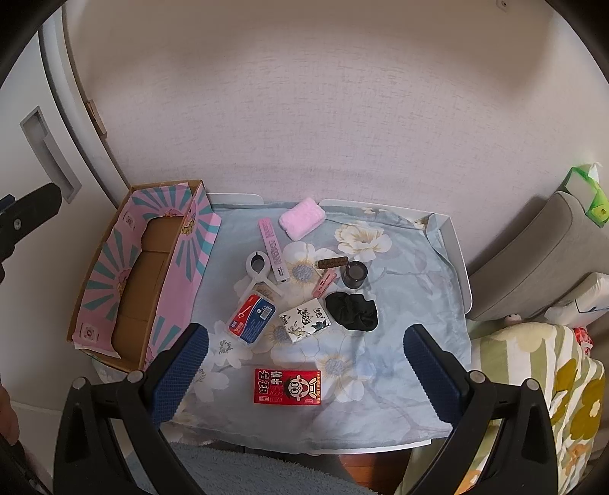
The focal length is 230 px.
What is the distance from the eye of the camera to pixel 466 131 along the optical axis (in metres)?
0.237

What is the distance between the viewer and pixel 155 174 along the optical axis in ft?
1.193

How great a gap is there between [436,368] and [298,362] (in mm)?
256

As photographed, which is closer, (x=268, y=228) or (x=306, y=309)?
(x=306, y=309)

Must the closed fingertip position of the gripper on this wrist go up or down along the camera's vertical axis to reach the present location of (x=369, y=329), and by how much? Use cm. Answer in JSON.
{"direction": "down", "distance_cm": 5.8}

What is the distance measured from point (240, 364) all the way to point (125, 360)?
204 mm

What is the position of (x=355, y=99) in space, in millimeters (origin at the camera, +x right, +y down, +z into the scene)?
(66, -201, 239)

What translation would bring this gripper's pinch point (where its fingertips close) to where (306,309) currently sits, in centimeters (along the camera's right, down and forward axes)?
(0.3, 3.3, 19.1)

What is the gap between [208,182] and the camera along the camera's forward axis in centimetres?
38.3

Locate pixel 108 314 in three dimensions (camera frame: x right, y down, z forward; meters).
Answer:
(-0.335, 0.094, 0.290)

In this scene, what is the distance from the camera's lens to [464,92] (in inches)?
7.41

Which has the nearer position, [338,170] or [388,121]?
[388,121]

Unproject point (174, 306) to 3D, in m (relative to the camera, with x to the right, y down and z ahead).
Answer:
(-0.174, 0.064, 0.277)

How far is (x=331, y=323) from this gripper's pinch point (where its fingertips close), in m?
0.213

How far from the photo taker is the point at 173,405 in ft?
0.216

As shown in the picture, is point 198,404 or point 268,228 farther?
point 268,228

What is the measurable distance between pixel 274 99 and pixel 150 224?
33.5 centimetres

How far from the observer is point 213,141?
1.013 feet

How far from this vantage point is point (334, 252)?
1.281 ft

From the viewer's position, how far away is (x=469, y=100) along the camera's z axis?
196 millimetres

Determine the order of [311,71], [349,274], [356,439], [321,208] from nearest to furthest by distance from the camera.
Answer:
[311,71]
[356,439]
[349,274]
[321,208]

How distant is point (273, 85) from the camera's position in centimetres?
23.1

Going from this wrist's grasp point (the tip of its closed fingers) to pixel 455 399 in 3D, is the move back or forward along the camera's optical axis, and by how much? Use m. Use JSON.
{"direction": "back", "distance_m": 0.073}

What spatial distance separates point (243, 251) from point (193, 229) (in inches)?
3.76

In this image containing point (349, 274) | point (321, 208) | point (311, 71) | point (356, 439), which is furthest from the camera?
point (321, 208)

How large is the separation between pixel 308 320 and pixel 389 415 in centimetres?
18.4

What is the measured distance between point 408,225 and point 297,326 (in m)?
0.273
